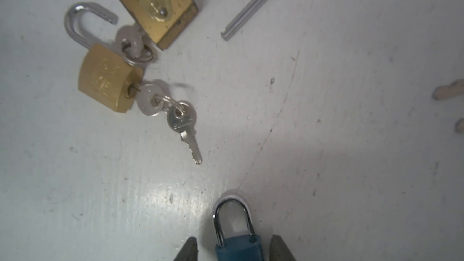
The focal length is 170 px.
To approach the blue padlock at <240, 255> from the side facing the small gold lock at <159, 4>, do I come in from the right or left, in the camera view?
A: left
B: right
A
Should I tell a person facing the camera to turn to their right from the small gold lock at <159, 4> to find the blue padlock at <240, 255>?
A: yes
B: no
B
